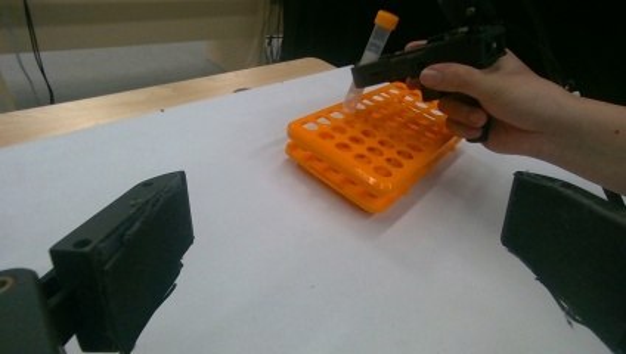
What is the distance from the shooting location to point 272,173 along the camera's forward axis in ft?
1.100

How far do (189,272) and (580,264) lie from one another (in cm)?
22.4

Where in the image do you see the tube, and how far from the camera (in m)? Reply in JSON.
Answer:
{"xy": [374, 50], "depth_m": 0.323}

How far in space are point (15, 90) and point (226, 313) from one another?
1.575 m

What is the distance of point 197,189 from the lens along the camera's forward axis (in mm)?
296

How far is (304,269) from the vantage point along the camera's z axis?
252mm

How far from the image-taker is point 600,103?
10.87 inches

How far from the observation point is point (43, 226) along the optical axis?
0.236 metres

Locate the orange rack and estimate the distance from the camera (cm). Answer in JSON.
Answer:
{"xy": [369, 148], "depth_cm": 31.9}

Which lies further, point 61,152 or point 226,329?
point 61,152

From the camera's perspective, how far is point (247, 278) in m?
0.236

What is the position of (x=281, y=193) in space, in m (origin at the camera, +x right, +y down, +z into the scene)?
(-0.031, 0.016, 0.314)

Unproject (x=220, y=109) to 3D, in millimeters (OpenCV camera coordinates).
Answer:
(-119, -87, 415)

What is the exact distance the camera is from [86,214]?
252 mm

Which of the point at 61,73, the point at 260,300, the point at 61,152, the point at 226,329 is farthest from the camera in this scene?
the point at 61,73

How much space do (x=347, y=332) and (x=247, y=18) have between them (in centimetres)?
182.3

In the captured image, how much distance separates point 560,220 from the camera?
0.252ft

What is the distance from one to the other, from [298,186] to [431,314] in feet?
0.540

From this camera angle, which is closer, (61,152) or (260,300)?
(260,300)
